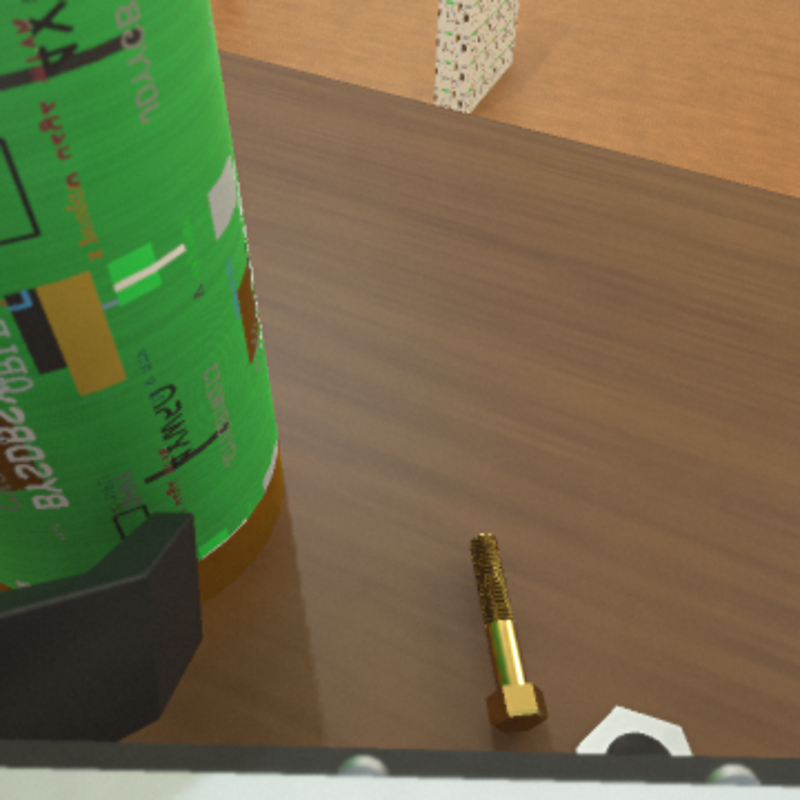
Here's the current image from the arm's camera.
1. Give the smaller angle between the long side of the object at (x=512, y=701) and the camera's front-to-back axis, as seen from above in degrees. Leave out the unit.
7
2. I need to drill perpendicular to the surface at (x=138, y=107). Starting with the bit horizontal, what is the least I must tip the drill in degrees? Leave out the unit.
0
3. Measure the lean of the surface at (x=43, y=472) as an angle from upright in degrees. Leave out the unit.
0
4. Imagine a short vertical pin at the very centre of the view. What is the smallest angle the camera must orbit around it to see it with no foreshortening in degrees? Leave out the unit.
48
